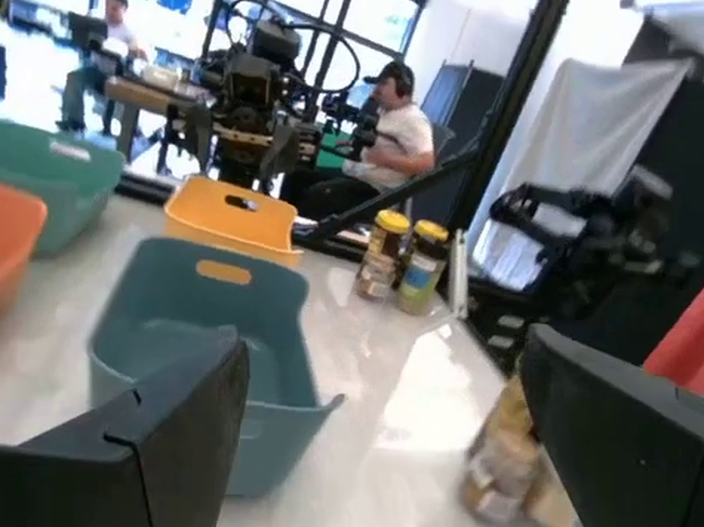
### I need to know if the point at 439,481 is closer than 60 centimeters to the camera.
yes

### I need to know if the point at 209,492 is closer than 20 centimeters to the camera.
yes

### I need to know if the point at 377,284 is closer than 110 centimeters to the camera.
yes

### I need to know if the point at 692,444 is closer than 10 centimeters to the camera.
yes

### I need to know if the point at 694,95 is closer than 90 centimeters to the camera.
no

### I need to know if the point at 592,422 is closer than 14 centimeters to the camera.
yes

